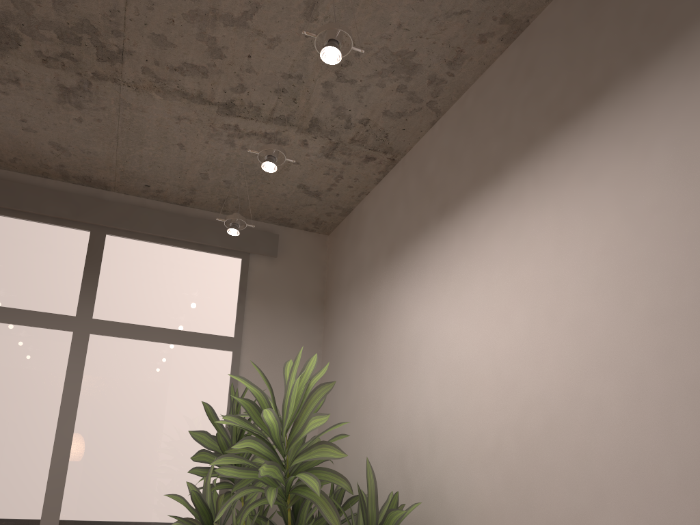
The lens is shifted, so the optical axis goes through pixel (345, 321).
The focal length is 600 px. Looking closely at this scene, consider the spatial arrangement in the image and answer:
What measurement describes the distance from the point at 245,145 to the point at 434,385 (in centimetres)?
178

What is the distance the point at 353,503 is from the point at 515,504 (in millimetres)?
1380

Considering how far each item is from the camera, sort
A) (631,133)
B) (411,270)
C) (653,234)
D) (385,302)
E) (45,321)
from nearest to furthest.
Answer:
(653,234), (631,133), (411,270), (385,302), (45,321)

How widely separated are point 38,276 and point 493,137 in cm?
290

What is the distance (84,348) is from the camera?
382cm

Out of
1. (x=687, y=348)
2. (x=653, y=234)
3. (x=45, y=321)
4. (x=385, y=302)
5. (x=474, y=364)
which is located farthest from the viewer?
(x=45, y=321)

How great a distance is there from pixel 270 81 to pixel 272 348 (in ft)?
6.34

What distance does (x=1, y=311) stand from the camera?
12.1 ft

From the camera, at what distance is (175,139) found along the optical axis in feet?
11.4

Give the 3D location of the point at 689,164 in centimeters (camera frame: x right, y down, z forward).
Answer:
(95, -43, 167)

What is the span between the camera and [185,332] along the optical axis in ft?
13.4

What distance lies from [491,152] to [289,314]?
2.16 meters

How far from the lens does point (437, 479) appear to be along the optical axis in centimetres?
268

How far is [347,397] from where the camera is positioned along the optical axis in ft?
12.6

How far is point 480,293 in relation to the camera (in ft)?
8.42

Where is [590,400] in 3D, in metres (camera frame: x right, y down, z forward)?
(0.77, 0.25, 1.89)

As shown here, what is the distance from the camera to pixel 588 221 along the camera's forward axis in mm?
2016

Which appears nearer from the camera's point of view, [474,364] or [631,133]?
[631,133]

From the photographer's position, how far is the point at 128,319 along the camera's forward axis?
3.97m

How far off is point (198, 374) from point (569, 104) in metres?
2.83

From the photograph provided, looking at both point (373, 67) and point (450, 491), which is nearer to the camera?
point (450, 491)

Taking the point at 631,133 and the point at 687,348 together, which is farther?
the point at 631,133

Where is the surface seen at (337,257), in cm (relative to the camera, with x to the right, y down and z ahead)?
(-6, -47, 441)
